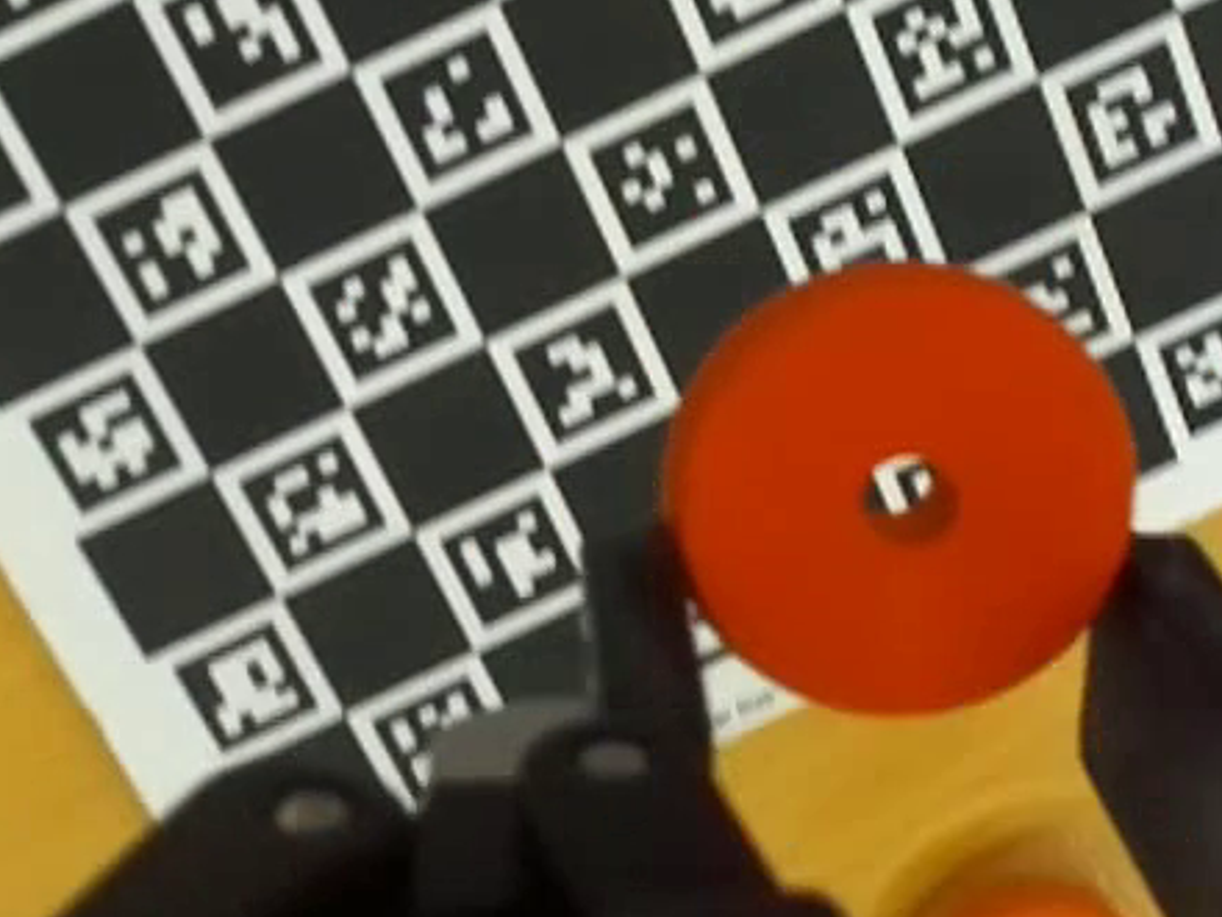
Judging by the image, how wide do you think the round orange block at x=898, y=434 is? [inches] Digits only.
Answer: 1.4
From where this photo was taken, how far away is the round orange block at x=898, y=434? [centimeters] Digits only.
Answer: 15.6
